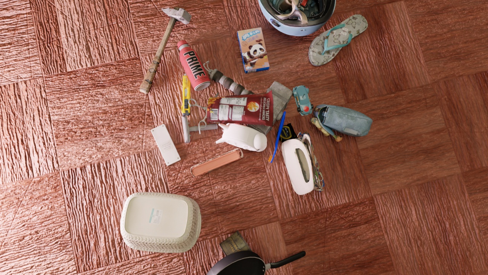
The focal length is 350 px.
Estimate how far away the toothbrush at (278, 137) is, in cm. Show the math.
Opposite edges: (285, 112), (270, 162)
Real size parallel to the image plane ≈ 17.8 cm
Size in the image = √((285 - 270)² + (162 - 112)²) = 52 px
Depth = focal length × real size / size in the image = 350 × 17.8 / 52 = 119.8 cm
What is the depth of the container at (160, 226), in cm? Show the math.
Opposite edges: (119, 223), (201, 223)
Real size parallel to the image plane ≈ 25.1 cm
Size in the image = 201 - 119 = 82 px
Depth = focal length × real size / size in the image = 350 × 25.1 / 82 = 107.1 cm
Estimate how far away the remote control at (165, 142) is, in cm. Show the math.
Opposite edges: (157, 126), (174, 163)
Real size parallel to the image plane ≈ 13.6 cm
Size in the image = √((174 - 157)² + (163 - 126)²) = 41 px
Depth = focal length × real size / size in the image = 350 × 13.6 / 41 = 116.1 cm
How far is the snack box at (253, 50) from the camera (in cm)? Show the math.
Opposite edges: (249, 29), (257, 71)
Real size parallel to the image plane ≈ 15.3 cm
Size in the image = √((257 - 249)² + (71 - 29)²) = 43 px
Depth = focal length × real size / size in the image = 350 × 15.3 / 43 = 124.5 cm
